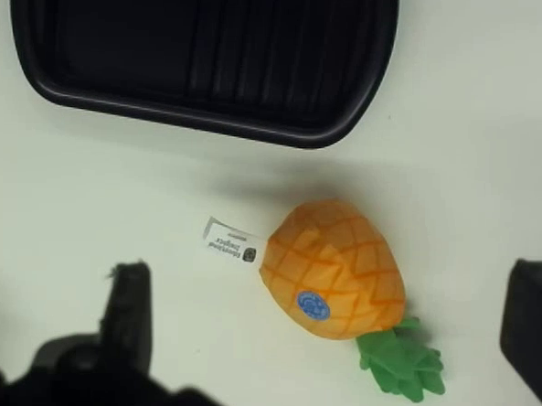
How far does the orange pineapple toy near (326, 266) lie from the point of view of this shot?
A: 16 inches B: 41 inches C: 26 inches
A
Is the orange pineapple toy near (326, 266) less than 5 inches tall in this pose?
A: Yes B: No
A
